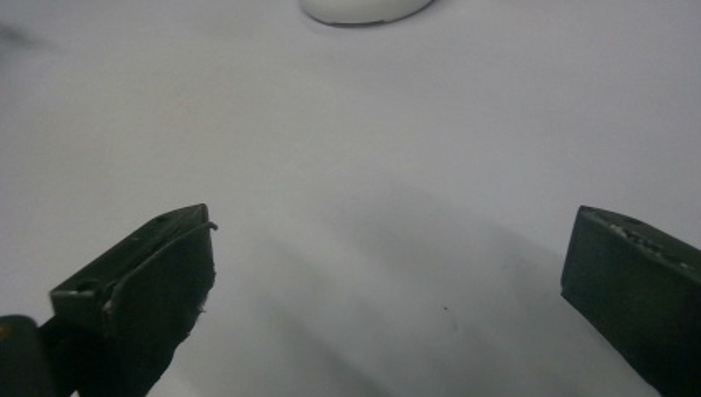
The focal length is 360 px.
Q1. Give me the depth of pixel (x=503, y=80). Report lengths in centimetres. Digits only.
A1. 19.8

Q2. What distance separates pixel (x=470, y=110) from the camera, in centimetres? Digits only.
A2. 18.8

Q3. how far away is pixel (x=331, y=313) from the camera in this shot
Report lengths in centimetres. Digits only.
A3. 13.2

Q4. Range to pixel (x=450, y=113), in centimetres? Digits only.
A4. 18.8

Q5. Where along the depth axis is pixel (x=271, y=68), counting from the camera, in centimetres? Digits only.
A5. 24.2

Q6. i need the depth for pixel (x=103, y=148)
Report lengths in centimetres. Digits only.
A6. 21.6

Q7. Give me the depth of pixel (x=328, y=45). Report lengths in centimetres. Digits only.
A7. 24.9

